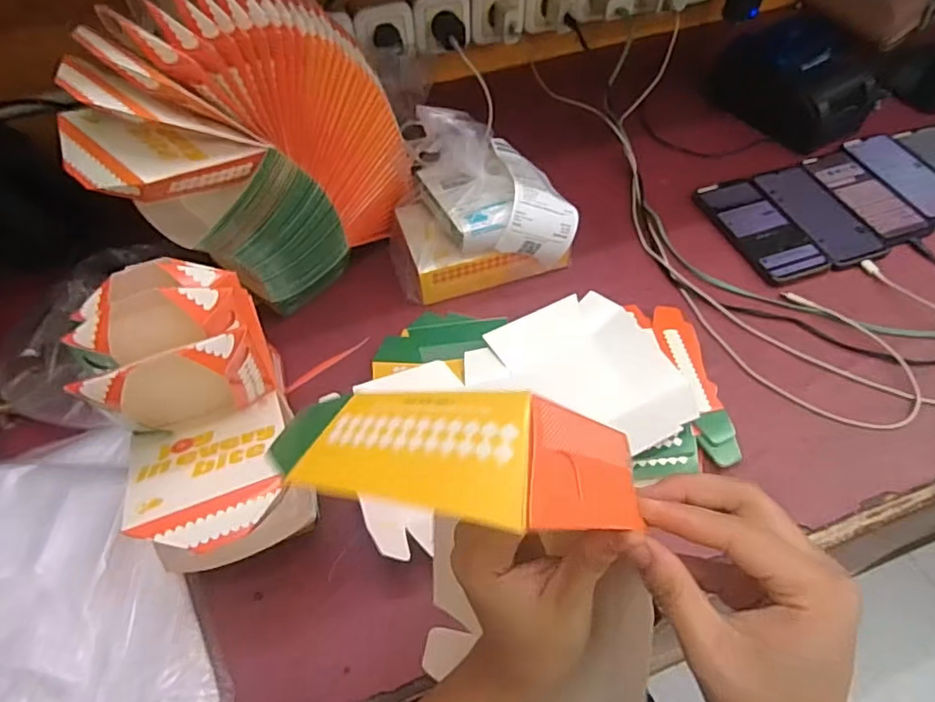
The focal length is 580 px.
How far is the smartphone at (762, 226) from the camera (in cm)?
69.2
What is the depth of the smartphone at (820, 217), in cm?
70.6
